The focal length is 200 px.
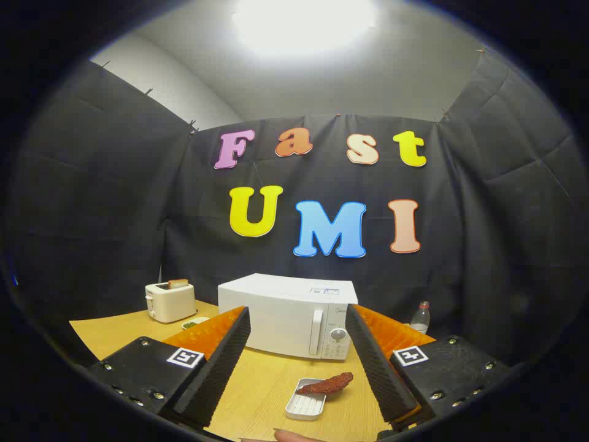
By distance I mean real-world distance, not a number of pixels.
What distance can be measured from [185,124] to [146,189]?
2.299ft

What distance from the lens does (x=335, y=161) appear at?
40.15 inches

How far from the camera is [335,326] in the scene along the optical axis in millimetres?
426

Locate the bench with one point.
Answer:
[263,387]

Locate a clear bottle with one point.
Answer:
(421, 317)

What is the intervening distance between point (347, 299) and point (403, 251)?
51.9 centimetres

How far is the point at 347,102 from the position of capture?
2.070 m

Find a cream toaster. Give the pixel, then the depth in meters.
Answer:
[170,301], 0.615 meters

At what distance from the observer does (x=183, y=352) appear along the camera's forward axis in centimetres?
6.2

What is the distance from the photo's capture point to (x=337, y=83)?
179.0cm

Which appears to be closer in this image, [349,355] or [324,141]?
[349,355]

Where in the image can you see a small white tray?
[305,405]

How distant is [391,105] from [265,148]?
1.953 m

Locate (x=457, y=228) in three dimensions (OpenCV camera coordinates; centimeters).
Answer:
(81.4, 3.0, 76.7)

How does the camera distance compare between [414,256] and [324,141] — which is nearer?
[414,256]

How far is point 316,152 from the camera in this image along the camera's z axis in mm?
1060

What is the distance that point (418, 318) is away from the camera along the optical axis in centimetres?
43.1

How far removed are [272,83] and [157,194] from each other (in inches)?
80.43

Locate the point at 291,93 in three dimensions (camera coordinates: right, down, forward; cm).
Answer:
(-5.9, -187.7, 209.1)

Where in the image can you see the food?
(326, 384)

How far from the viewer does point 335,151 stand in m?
1.036
